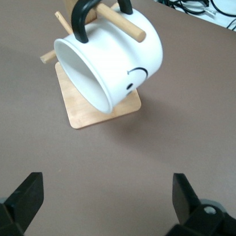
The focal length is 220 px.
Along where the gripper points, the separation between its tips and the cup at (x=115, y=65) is 52 mm.
